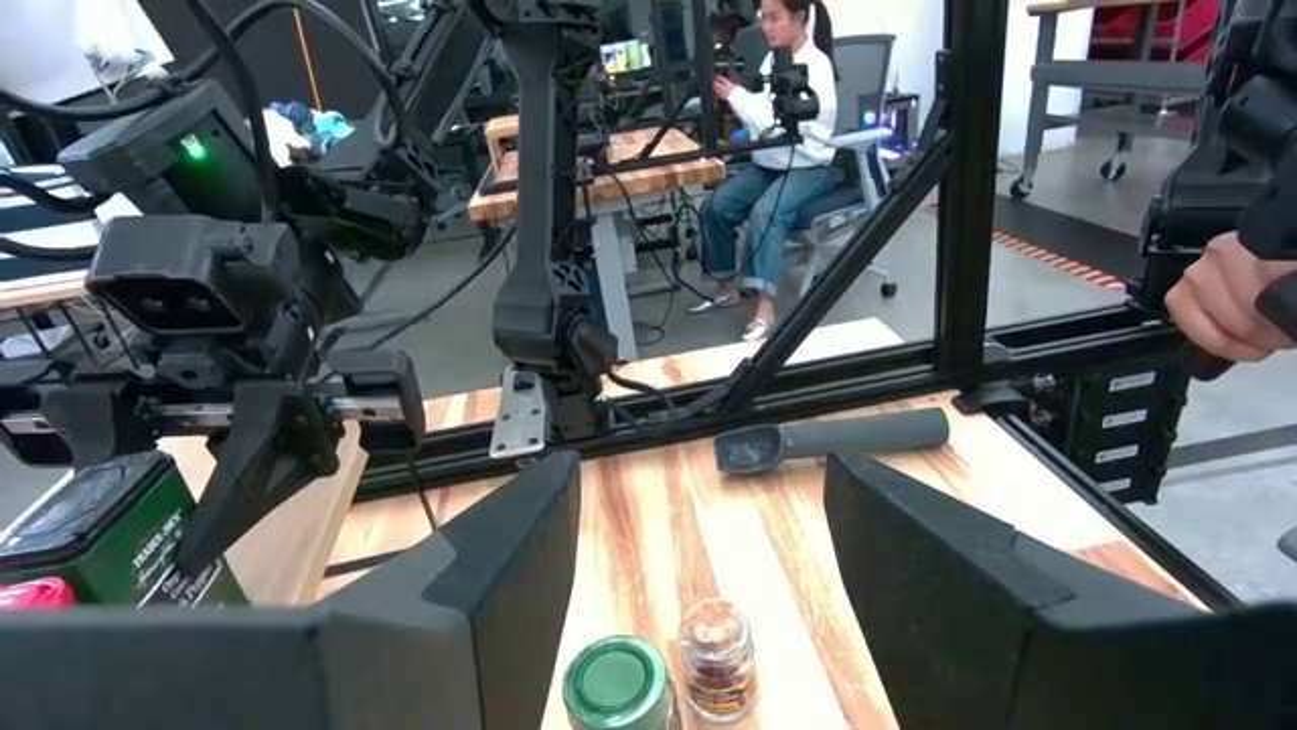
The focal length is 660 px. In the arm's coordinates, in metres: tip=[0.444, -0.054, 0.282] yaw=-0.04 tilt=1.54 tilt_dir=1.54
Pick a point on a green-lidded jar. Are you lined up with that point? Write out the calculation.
Green-lidded jar: at (619, 692)
Going straight down, the gripper lands: below the image
Offset right in the image ≈ -0.051 m
Offset up in the image ≈ 0.107 m
Image right, in the arm's axes = (cos(yaw), sin(yaw)) = (cos(-0.04), sin(-0.04)) = (0.999, -0.040)
Image up, in the arm's axes = (-sin(yaw), cos(yaw)) = (0.040, 0.999)
Move = offset right × image right + offset up × image up = -0.051 × (0.999, -0.040) + 0.107 × (0.040, 0.999) = (-0.047, 0.109) m
Target = tip + move = (0.444, -0.054) + (-0.047, 0.109) = (0.397, 0.055) m
Length of the move = √((-0.047)² + 0.109²) = 0.119 m
Lined up (within 0.02 m)? 0.119 ≥ 0.02, so no
